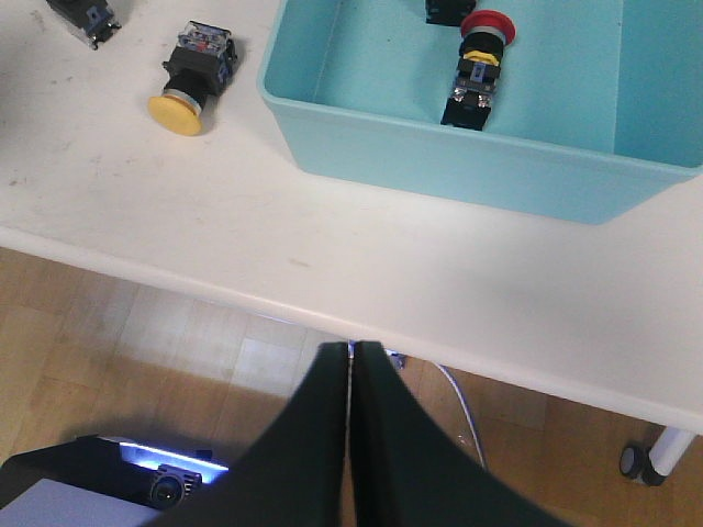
depth of the point at [171, 184]
Use centimetres. Answer: Approximately 39.2 centimetres
Compute the depth of the point at [322, 410] in camera coordinates. Use centimetres. Answer: Approximately 8.4 centimetres
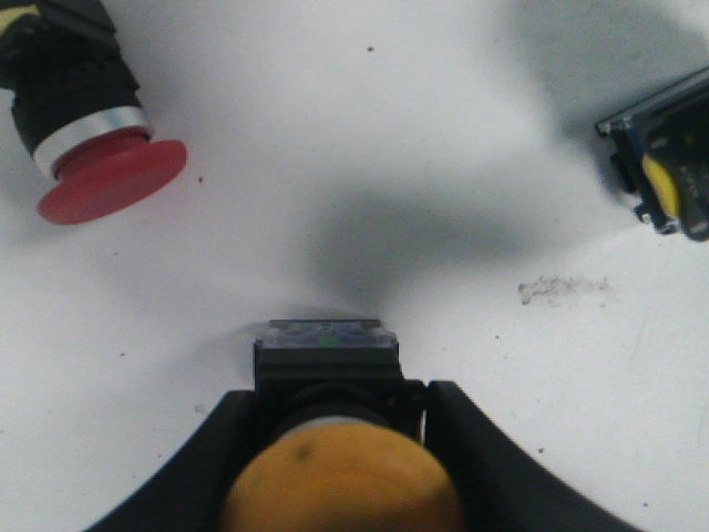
depth of the point at [108, 142]
Use centimetres. Answer: Approximately 13.8 centimetres
Compute the depth of the point at [276, 105] in camera coordinates. Use centimetres. Answer: Approximately 15.1 centimetres
